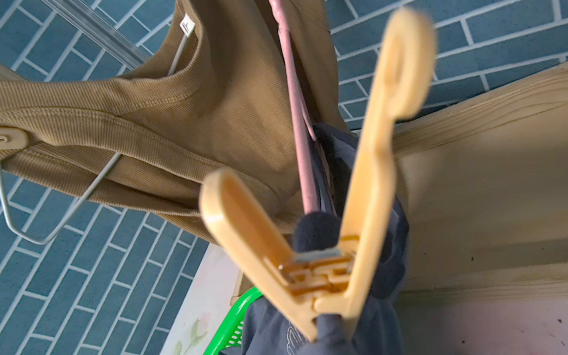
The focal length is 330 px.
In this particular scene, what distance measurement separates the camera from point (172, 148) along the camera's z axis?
32.7cm

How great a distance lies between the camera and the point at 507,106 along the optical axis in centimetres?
39.3

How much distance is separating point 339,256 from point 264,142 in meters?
0.279

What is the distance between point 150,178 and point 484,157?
0.391 metres

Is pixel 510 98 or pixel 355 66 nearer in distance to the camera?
pixel 510 98

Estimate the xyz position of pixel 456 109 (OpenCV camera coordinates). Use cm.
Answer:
(22.7, -8.3, 42.3)

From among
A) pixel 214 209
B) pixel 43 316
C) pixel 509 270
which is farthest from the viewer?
pixel 43 316

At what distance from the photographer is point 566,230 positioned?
11.80 inches

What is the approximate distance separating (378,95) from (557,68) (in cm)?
41.6

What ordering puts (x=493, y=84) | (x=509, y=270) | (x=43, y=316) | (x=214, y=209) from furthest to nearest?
(x=43, y=316) → (x=493, y=84) → (x=509, y=270) → (x=214, y=209)

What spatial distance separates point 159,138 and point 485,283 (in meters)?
0.329

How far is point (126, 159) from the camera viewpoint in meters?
0.325

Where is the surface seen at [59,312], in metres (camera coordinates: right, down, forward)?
(-0.426, 0.248, 0.689)

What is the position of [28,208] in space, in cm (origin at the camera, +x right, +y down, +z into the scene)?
(-44.5, 6.0, 67.3)

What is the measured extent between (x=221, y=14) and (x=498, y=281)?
0.344 metres

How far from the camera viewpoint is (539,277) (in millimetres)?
259

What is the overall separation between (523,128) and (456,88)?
0.376 ft

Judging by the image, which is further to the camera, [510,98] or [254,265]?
[510,98]

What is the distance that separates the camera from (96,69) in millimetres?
759

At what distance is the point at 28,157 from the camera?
29.2 centimetres

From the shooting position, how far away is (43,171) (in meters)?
0.300

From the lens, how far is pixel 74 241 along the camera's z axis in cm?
71.3

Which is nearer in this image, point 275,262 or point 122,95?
point 275,262
